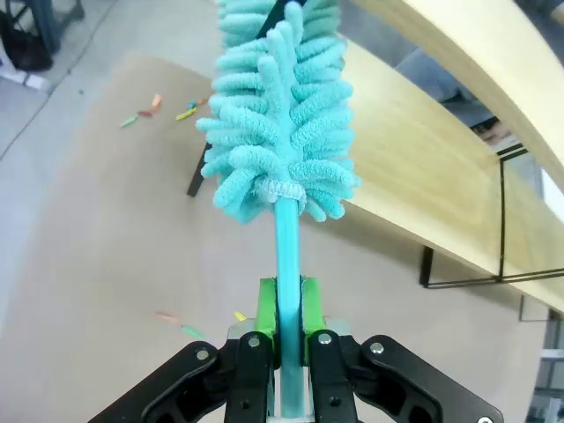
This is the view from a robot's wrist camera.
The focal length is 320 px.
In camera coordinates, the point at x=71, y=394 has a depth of 11.6 inches.
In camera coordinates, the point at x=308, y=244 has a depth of 17.6 inches.
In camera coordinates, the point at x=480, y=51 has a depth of 4.7 inches.
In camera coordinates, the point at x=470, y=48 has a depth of 4.6 inches.
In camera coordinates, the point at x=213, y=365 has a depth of 3.8 inches.
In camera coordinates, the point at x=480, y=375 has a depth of 21.6 inches.
